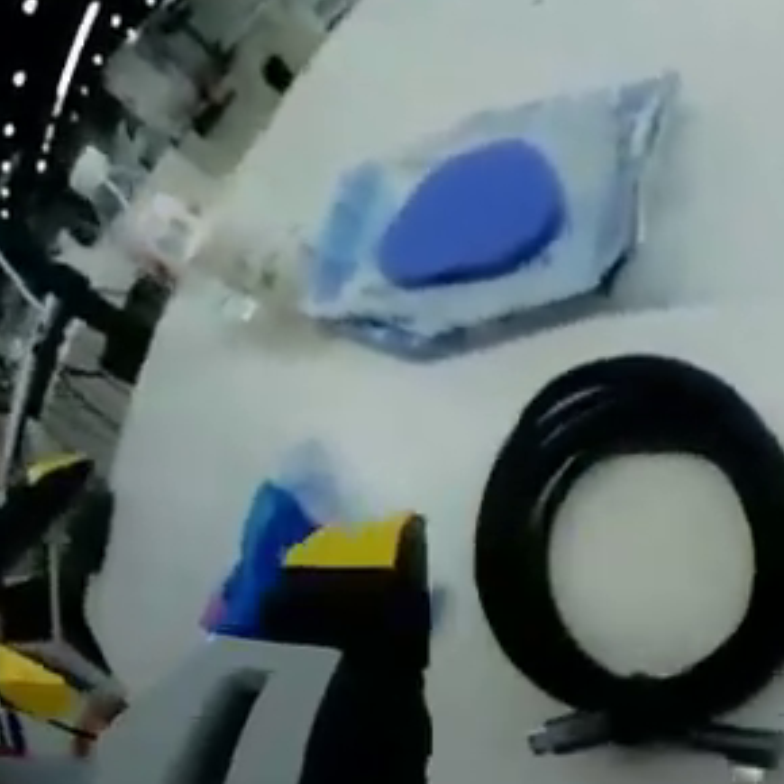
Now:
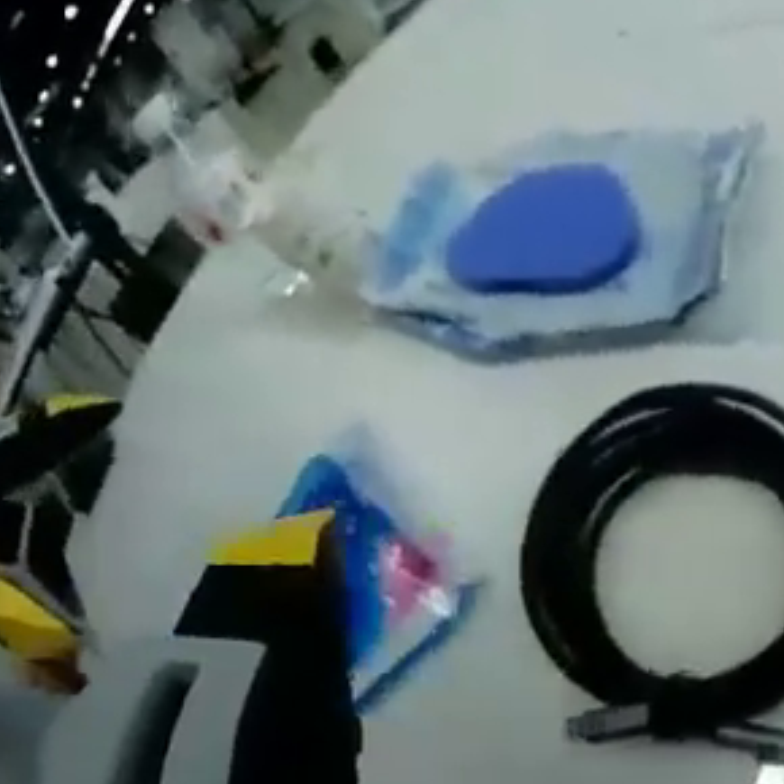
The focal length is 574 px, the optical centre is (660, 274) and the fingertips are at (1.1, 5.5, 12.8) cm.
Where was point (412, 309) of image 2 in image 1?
[351, 316]
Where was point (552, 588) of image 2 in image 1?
[507, 587]
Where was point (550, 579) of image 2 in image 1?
[503, 576]
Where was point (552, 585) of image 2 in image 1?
[507, 583]
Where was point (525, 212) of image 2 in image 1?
[451, 198]
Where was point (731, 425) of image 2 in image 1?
[668, 400]
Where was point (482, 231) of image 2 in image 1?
[411, 225]
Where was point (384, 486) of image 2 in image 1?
[334, 503]
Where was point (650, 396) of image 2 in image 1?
[584, 373]
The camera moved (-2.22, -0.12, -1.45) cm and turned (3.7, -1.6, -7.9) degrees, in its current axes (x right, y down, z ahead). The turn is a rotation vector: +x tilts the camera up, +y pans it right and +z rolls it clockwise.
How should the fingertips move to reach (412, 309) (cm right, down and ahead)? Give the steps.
In image 1: (351, 316)
Lens distortion: too large to triangulate
Estimated depth ≈ 27.0 cm
Right of the camera ≈ -12.5 cm
Down from the camera ≈ 1.8 cm
From the fingertips = (right, down, depth) − fingertips = (-12.5, 1.8, 27.0) − (1.1, 5.5, 12.8) = (-13.6, -3.7, 14.2) cm
Between the fingers? no
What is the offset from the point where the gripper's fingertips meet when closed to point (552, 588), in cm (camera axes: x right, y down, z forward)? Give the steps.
In image 1: (507, 587)
Lens distortion: too large to triangulate
Estimated depth ≈ 15.7 cm
Right of the camera ≈ -3.3 cm
Down from the camera ≈ 9.8 cm
From the fingertips = (right, down, depth) − fingertips = (-3.3, 9.8, 15.7) − (1.1, 5.5, 12.8) = (-4.4, 4.3, 2.9) cm
Between the fingers? no
